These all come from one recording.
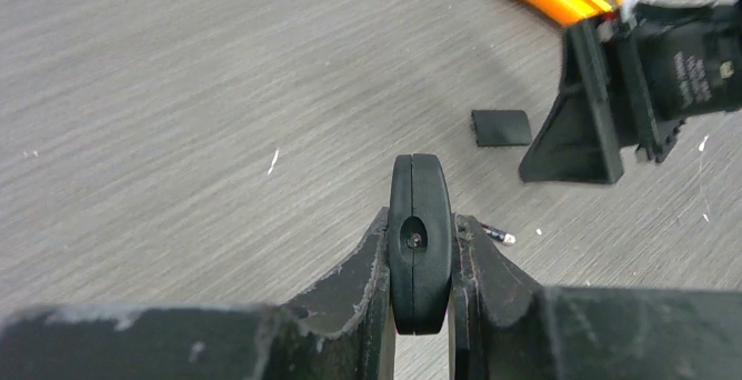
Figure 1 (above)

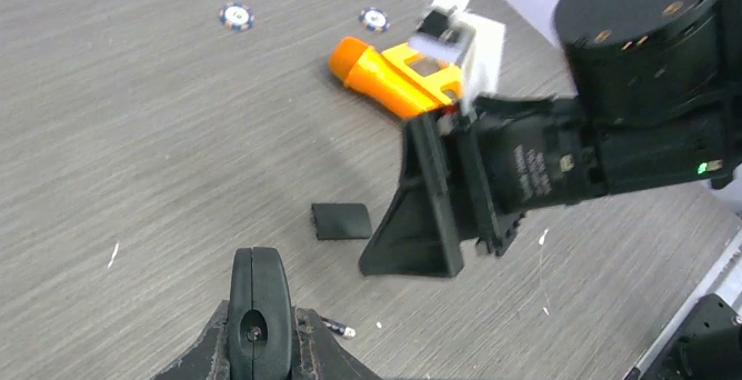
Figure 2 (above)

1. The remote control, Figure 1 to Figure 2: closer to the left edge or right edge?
left edge
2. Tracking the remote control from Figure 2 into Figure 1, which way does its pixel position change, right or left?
right
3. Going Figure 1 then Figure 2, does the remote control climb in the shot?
no
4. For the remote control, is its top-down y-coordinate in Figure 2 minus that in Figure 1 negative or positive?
positive
